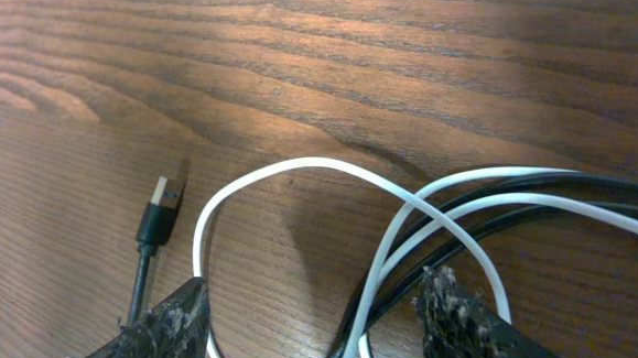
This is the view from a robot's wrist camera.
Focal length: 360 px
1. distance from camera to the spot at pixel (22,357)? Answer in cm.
17.6
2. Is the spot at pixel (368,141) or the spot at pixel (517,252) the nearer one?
spot at pixel (517,252)
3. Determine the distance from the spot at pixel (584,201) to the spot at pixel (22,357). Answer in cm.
25.7
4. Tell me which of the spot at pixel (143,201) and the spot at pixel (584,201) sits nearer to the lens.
spot at pixel (584,201)
